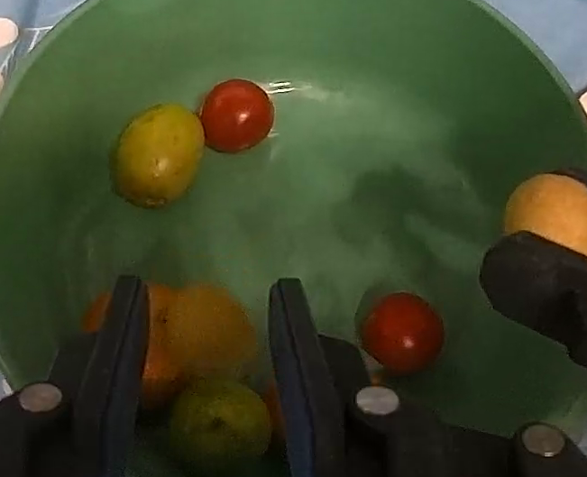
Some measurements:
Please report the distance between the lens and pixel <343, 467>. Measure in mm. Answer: Close to 74 millimetres.
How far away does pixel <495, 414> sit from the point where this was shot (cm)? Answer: About 16.7 centimetres from the camera.
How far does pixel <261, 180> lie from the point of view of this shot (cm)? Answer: 23.6 centimetres or so.
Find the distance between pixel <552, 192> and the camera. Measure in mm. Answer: That's 107 millimetres.
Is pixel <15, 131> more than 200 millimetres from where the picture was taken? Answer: No
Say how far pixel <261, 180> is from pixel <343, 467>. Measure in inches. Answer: My estimate is 6.8 inches.
